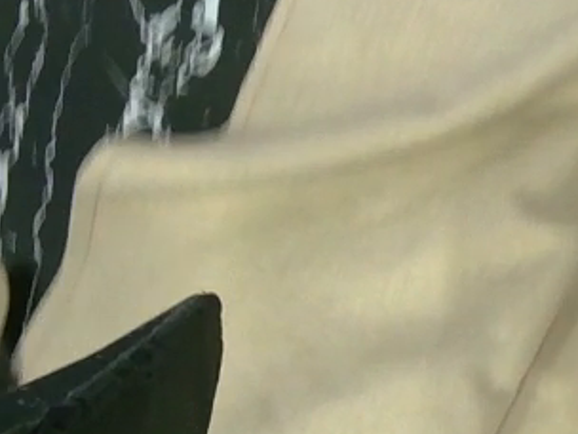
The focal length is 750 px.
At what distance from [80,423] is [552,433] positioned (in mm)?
224

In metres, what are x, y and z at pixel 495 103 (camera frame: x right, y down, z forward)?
(0.088, -0.048, 0.309)

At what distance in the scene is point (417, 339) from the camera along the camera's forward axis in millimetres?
310

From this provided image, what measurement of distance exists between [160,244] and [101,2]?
6.15 inches

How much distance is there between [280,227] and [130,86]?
0.436 feet

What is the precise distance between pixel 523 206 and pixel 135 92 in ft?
0.752

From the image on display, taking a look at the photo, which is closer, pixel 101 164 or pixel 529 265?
pixel 529 265

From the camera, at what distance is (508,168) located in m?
0.303

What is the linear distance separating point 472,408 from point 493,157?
4.11 inches

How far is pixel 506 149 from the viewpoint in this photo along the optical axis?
305 millimetres

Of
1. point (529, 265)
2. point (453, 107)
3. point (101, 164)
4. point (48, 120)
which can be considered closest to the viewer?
point (529, 265)

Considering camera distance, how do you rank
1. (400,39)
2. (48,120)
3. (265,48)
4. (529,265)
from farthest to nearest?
(48,120), (265,48), (400,39), (529,265)

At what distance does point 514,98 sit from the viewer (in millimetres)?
305

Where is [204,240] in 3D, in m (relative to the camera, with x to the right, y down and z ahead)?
(-0.040, 0.012, 0.380)

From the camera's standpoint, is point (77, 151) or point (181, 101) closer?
point (181, 101)

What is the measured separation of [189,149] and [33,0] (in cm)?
16.7

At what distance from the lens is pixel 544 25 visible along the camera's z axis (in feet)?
1.005

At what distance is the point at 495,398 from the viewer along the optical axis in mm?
287

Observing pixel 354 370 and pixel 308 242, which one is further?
pixel 308 242

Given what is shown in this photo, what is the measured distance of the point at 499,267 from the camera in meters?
0.297

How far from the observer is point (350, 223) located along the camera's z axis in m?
0.338

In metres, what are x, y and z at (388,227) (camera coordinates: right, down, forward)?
(0.045, 0.005, 0.327)

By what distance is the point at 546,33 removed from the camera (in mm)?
305
